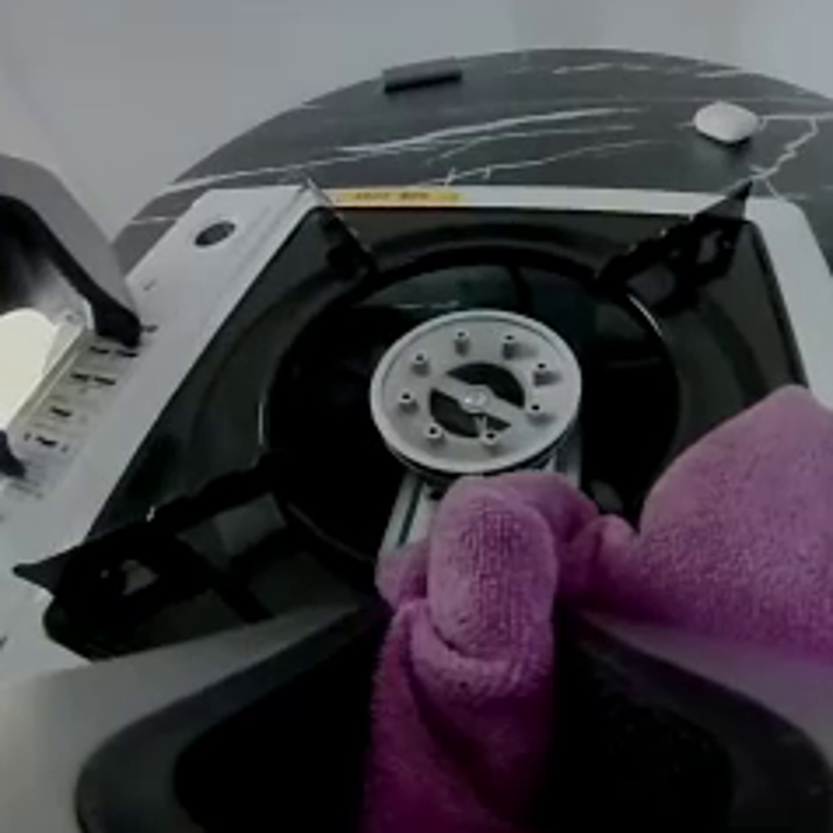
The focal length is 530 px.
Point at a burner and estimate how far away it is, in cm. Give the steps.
Position in the image: (474, 393)
Edges: (372, 392), (579, 392)
Apparent size = 579 - 372 = 207 px
True size ≈ 6.7 cm
Distance from the camera = focal length · true size / apparent size = 530 · 6.7 / 207 = 17.2 cm
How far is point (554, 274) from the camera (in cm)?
20.0
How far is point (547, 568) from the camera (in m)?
0.10
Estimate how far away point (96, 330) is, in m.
0.20
